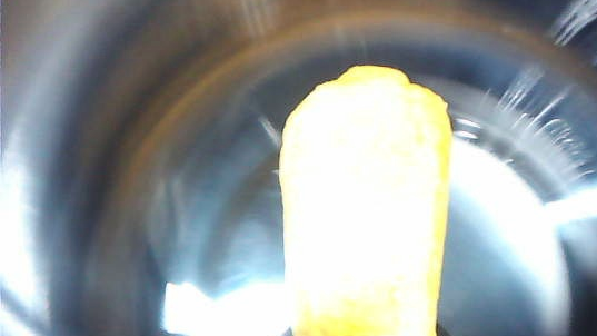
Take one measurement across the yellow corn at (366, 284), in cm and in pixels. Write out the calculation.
Actual span ≈ 3.2 cm
Edges: (287, 284), (439, 284)
Apparent span = 439 - 287 = 152 px
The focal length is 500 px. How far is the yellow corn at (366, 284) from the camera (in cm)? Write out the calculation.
Distance = focal length × actual span / apparent span = 500 × 3.2 / 152 = 10.5 cm
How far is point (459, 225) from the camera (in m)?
0.217
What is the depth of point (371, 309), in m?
0.097
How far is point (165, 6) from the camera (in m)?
0.160
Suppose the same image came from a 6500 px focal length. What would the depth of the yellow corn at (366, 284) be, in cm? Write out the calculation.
Distance = focal length × actual span / apparent span = 6500 × 3.2 / 152 = 136.8 cm
